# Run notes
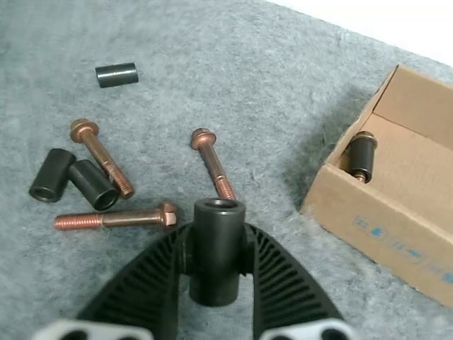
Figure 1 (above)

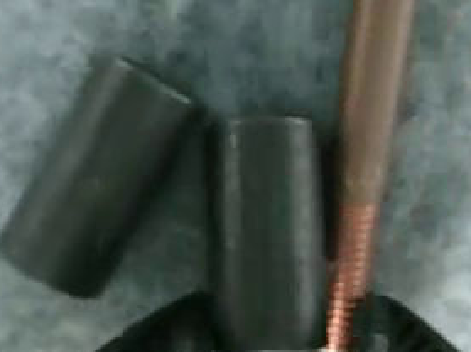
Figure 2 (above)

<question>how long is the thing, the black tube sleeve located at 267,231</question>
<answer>3.3 centimeters.</answer>
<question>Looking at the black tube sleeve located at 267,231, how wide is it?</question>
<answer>1.5 centimeters.</answer>
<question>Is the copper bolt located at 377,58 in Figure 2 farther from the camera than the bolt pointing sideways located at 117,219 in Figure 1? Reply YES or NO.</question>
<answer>NO.</answer>
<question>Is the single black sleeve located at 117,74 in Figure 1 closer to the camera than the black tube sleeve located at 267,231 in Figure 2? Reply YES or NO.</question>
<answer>NO.</answer>
